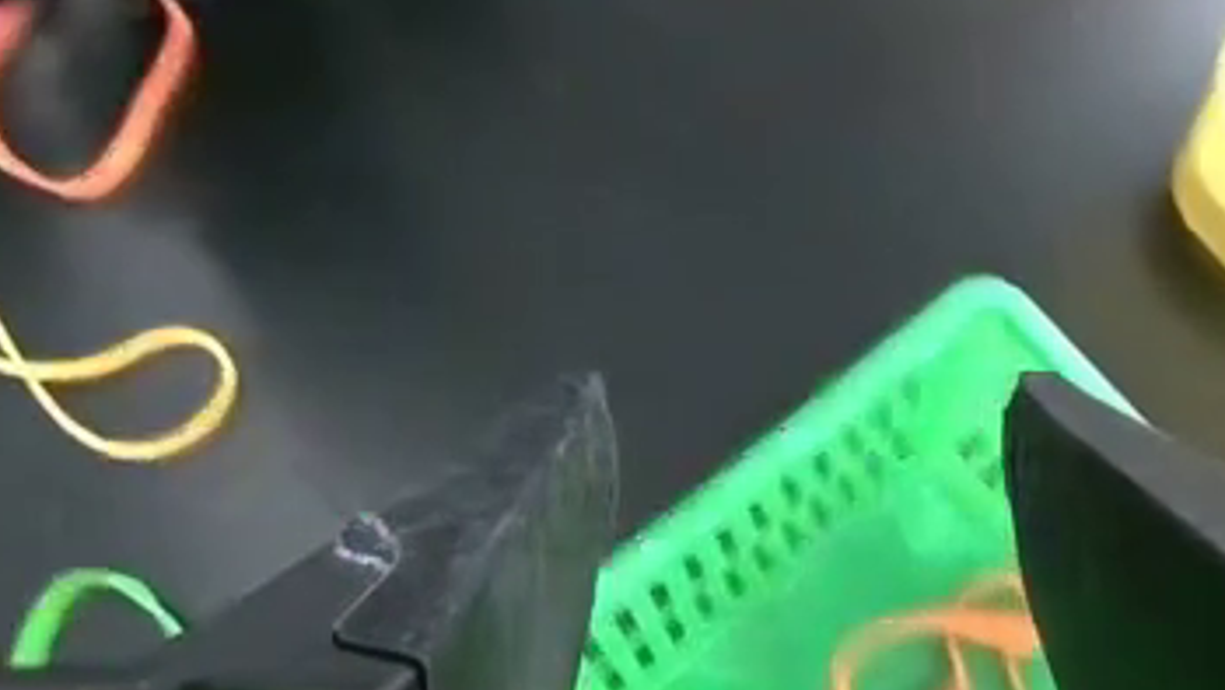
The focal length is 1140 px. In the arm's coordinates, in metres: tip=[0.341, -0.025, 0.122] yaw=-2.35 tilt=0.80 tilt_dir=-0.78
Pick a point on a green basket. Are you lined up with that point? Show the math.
Green basket: pixel (845, 527)
Spot straight below the gripper: (773, 603)
Offset right in the picture ≈ 0.015 m
Offset up in the picture ≈ 0.015 m
Picture right, in the arm's axes = (cos(yaw), sin(yaw)) = (cos(-2.35), sin(-2.35)) = (-0.703, -0.711)
Picture up, in the arm's axes = (-sin(yaw), cos(yaw)) = (0.711, -0.703)
Move = offset right · picture right + offset up · picture up = 0.015 · (-0.703, -0.711) + 0.015 · (0.711, -0.703) = (0.000, -0.021) m
Goal = tip + move = (0.341, -0.025) + (0.000, -0.021) = (0.341, -0.046) m
Length of the move = √(0.000² + (-0.021)²) = 0.021 m
Lined up (within 0.02 m)? 0.021 ≥ 0.02, so no
